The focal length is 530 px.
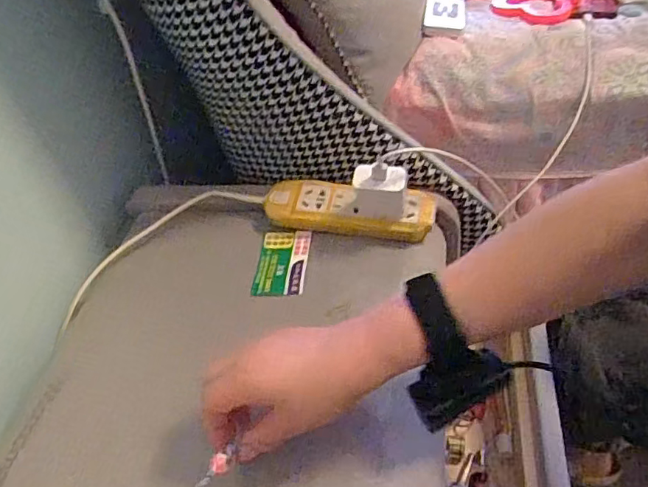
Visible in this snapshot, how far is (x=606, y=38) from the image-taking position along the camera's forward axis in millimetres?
661

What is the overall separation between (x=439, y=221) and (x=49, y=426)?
0.424 metres

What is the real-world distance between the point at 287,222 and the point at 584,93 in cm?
40.1

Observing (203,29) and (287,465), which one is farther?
(203,29)

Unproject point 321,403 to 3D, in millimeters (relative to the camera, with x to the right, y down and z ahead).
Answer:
(-2, 106, 359)

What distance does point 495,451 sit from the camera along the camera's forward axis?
564 mm

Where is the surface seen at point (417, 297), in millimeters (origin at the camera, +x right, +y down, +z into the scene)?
(63, 36, 360)

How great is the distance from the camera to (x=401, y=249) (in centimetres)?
55.9

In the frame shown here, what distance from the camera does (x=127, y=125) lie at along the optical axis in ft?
2.118

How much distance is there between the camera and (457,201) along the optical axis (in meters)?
0.605

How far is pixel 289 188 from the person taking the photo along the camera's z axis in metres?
0.592

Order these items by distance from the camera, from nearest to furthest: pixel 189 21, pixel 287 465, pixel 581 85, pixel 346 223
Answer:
pixel 287 465 < pixel 189 21 < pixel 346 223 < pixel 581 85

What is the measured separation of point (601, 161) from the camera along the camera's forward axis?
0.691m

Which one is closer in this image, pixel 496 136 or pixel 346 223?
pixel 346 223

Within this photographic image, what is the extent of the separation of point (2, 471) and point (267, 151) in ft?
1.263

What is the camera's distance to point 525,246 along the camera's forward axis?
1.168 ft

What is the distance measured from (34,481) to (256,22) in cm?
41.9

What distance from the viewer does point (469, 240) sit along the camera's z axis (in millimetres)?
629

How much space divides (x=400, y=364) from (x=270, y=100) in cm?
31.0

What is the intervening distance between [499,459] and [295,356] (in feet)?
1.043

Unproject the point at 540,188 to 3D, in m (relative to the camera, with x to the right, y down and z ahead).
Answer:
(0.298, -0.076, 0.720)

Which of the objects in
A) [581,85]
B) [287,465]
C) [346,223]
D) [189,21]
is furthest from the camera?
[581,85]

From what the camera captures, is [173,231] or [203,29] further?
[173,231]
